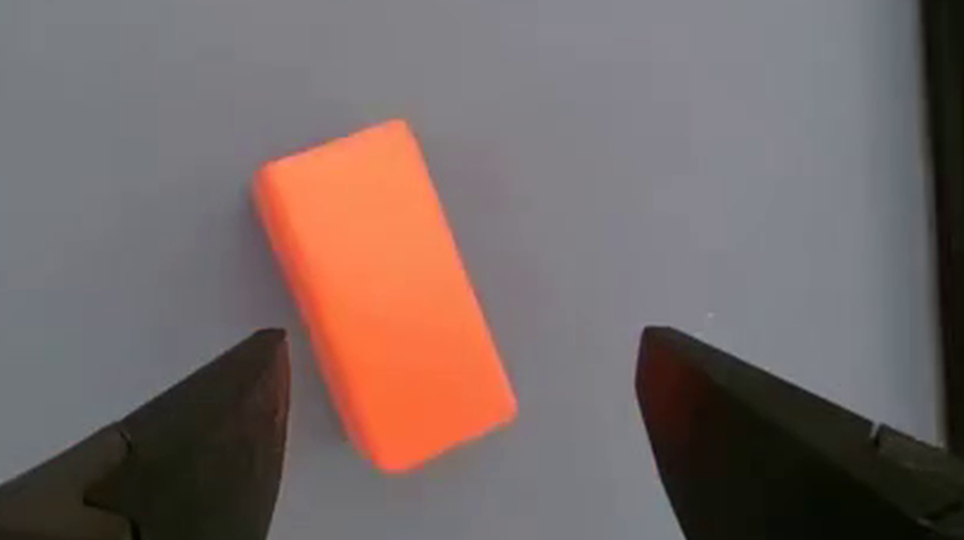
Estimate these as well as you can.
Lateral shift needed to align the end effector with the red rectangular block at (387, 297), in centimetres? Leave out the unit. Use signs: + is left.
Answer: +1.1
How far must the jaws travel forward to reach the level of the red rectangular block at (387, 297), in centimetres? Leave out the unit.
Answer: 3.4
